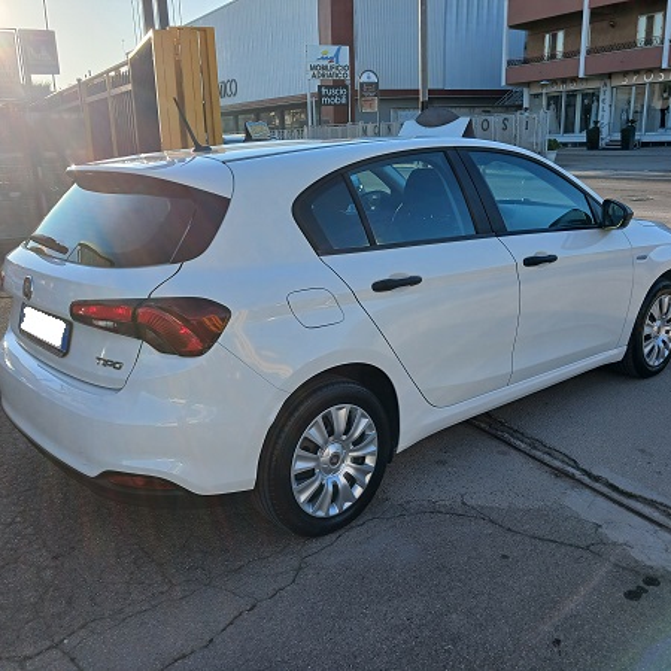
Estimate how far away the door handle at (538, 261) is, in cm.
324.8
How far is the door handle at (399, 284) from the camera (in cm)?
265.9
